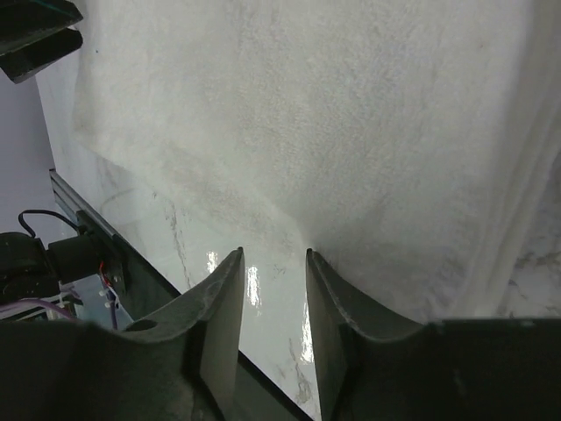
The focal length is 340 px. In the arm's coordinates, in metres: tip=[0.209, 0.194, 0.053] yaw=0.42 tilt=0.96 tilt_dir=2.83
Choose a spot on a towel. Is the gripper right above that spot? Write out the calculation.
Towel: at (380, 135)
Spot straight below the gripper: (327, 238)
Offset right in the picture ≈ 0.026 m
Offset up in the picture ≈ 0.052 m
Picture right, in the arm's axes = (cos(yaw), sin(yaw)) = (cos(0.42), sin(0.42)) = (0.913, 0.408)
Picture up, in the arm's axes = (-sin(yaw), cos(yaw)) = (-0.408, 0.913)
Move = offset right × picture right + offset up × picture up = 0.026 × (0.913, 0.408) + 0.052 × (-0.408, 0.913) = (0.003, 0.058) m
Target = tip + move = (0.209, 0.194) + (0.003, 0.058) = (0.212, 0.252) m
Distance to move = √(0.003² + 0.058²) = 0.058 m
Lined up (within 0.02 m)? 0.058 ≥ 0.02, so no
